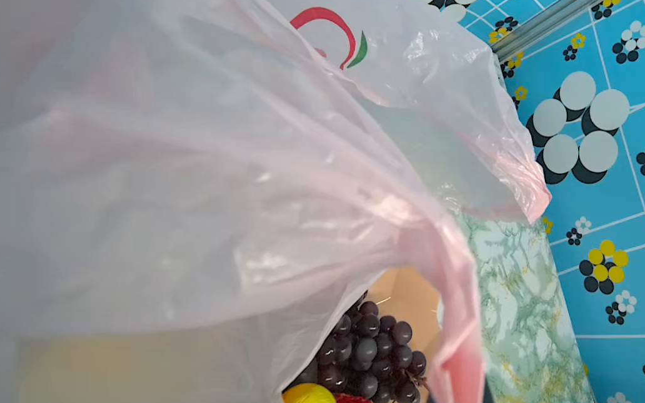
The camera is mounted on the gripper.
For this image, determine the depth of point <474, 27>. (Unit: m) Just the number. 0.807
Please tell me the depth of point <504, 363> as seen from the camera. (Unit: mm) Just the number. 561
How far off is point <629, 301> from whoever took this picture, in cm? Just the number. 65.5
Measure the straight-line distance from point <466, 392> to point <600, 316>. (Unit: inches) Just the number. 31.6
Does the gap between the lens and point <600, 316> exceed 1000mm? nope
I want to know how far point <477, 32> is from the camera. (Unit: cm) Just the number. 82.4
